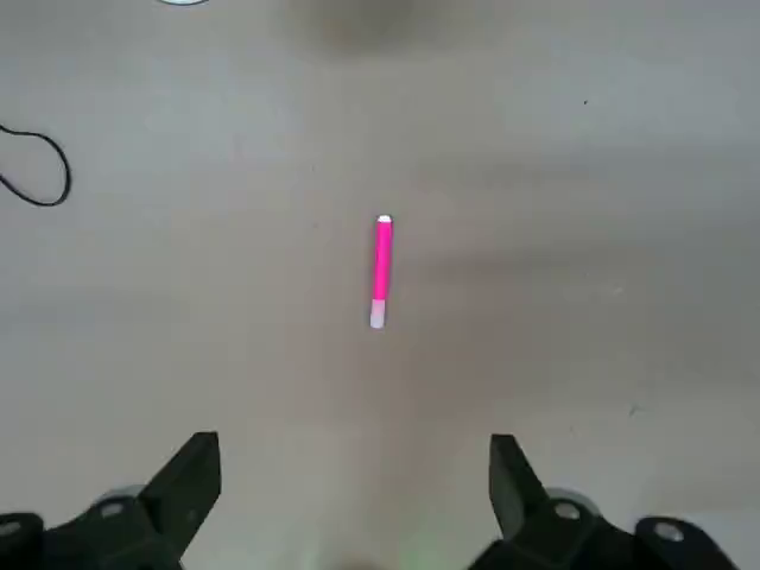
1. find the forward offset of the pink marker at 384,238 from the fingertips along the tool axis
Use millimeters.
Roughly 377 millimeters.
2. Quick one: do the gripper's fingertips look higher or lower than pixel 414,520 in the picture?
Higher.
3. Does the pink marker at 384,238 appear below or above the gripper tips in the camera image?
Above.
